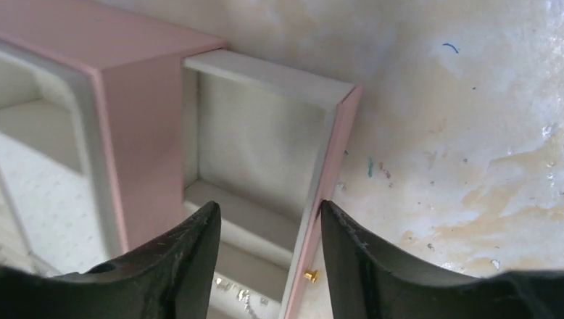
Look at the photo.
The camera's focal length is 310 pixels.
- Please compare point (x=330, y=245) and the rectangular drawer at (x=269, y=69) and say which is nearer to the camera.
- Point (x=330, y=245)
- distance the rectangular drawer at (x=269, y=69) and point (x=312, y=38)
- 2.5 cm
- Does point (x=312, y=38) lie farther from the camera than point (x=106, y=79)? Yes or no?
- Yes
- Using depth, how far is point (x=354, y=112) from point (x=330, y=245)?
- 6.3 cm
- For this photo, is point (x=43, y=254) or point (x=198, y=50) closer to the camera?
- Point (x=198, y=50)
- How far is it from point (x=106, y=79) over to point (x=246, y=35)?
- 7.6 cm
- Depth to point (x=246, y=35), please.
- 15.8 cm
